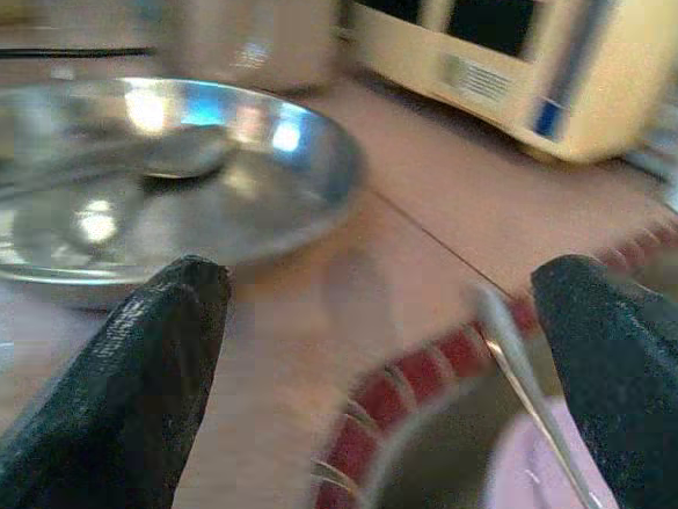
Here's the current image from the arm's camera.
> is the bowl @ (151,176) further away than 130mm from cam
yes
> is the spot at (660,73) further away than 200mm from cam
yes
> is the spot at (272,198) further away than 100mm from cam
yes
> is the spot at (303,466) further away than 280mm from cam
no
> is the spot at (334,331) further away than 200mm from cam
no
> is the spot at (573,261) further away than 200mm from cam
no
